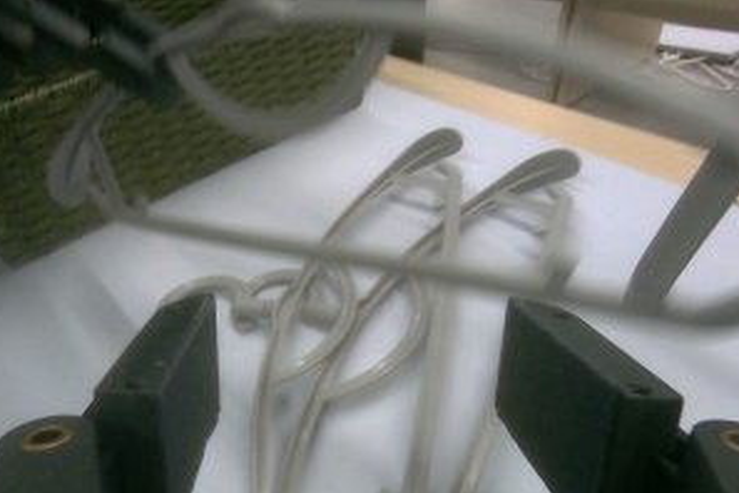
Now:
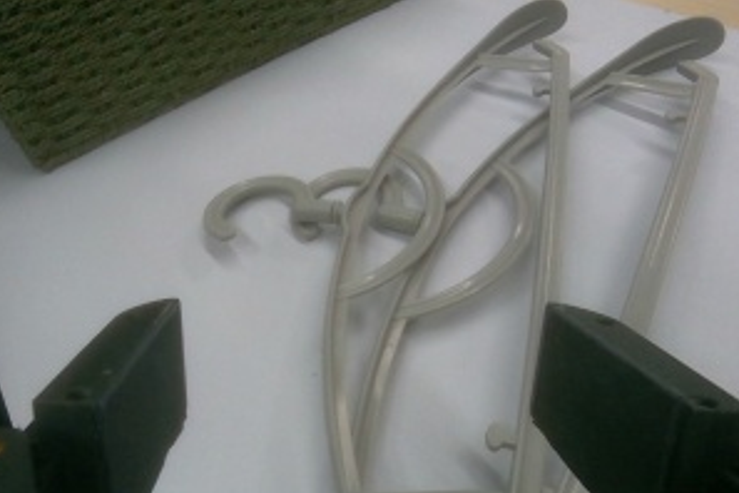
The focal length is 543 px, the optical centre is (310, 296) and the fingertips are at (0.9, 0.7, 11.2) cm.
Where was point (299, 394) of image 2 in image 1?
[231, 468]
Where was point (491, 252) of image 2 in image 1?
[396, 340]
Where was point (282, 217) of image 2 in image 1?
[224, 312]
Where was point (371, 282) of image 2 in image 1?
[300, 367]
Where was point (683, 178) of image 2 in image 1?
[545, 279]
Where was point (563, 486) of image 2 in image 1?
out of view
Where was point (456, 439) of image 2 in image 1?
out of view
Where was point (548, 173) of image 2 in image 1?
[442, 274]
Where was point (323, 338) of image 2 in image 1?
[252, 418]
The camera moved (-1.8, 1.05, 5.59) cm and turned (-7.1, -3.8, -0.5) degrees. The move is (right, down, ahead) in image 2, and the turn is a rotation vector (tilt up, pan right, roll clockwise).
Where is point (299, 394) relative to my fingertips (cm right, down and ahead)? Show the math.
Match in image 1: (231, 468)
Lens distortion: small
Corrected for the turn = (231, 468) rotated by (7.1, 3.8, 0.5) degrees = (268, 395)
Parallax in x = 268 − 299 = -31 px
Pixels from centre = 268 − 310 = -42 px
Depth = (focal length × move right − pixels from centre × move ahead) ÷ parallax = (543 × (-1.8) − (-42) × 5.59) ÷ (-31) = (-977.4 − (-234.78)) ÷ (-31) = -742.62 ÷ (-31) = 24.0 cm
Right of the camera = (x − centre x) × depth ÷ focal length = (299 − 310) × 24.0 ÷ 543 = -0.5 cm
Down from the camera = (y − centre y) × depth ÷ focal length = (394 − 296) × 24.0 ÷ 543 = 4.3 cm
Offset = (right, down, depth) − fingertips = (-0.5, 4.3, 24.0) − (0.9, 0.7, 11.2) = (-1.4, 3.6, 12.8) cm
Between the fingers? no
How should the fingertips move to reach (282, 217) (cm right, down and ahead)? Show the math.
Match in image 1: (224, 312)
Lens distortion: small
Corrected for the turn = (224, 312) rotated by (7.1, 3.8, 0.5) degrees = (261, 244)
Parallax in y = 244 − 217 = 27 px
Pixels from centre = 244 − 296 = -52 px
Depth = (focal length × move down − pixels from centre × move ahead) ÷ parallax = (543 × 1.05 − (-52) × 5.59) ÷ 27 = (570.15 − (-290.68)) ÷ 27 = 860.83 ÷ 27 = 31.9 cm
Right of the camera = (x − centre x) × depth ÷ focal length = (282 − 310) × 31.9 ÷ 543 = -1.6 cm
Down from the camera = (y − centre y) × depth ÷ focal length = (217 − 296) × 31.9 ÷ 543 = -4.6 cm
Offset = (right, down, depth) − fingertips = (-1.6, -4.6, 31.9) − (0.9, 0.7, 11.2) = (-2.5, -5.3, 20.7) cm
Between the fingers? no
